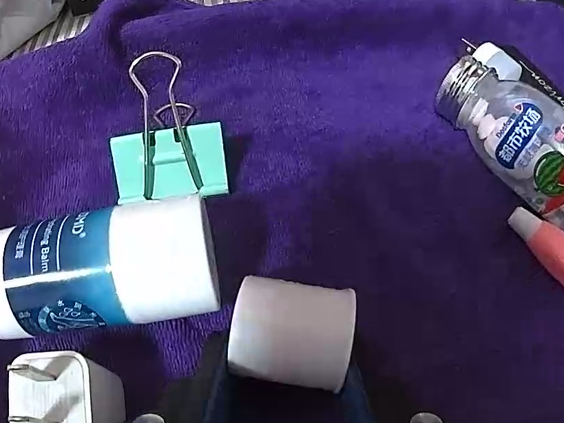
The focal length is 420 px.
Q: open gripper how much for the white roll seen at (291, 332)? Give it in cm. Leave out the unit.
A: 3.1
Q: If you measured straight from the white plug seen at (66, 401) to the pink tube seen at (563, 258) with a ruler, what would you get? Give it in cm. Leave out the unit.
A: 17.2
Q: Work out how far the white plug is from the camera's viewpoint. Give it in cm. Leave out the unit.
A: 9.3
